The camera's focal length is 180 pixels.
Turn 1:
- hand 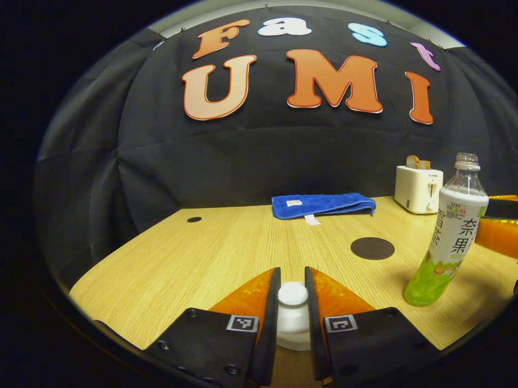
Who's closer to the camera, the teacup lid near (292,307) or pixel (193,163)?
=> the teacup lid near (292,307)
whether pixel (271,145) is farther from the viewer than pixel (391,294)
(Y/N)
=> Y
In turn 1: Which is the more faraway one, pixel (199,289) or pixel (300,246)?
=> pixel (300,246)
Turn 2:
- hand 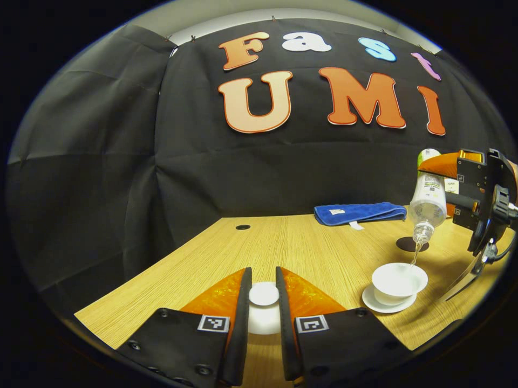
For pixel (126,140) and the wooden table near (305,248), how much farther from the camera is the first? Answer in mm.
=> 83 mm
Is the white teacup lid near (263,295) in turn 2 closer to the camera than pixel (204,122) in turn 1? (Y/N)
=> Y
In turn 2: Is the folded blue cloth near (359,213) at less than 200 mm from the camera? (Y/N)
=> N
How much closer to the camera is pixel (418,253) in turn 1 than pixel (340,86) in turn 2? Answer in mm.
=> 297 mm
